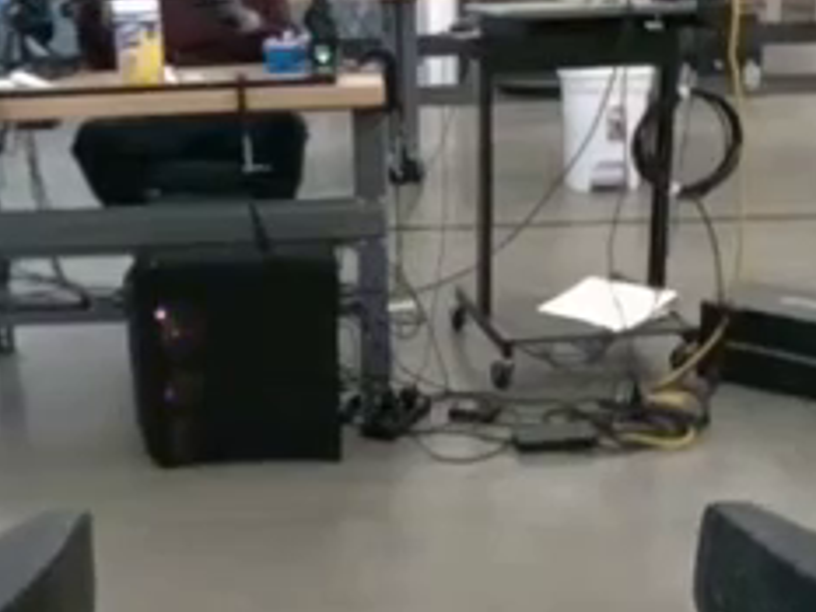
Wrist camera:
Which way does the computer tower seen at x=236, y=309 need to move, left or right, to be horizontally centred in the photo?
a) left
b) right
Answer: b
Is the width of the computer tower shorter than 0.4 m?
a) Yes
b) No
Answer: b
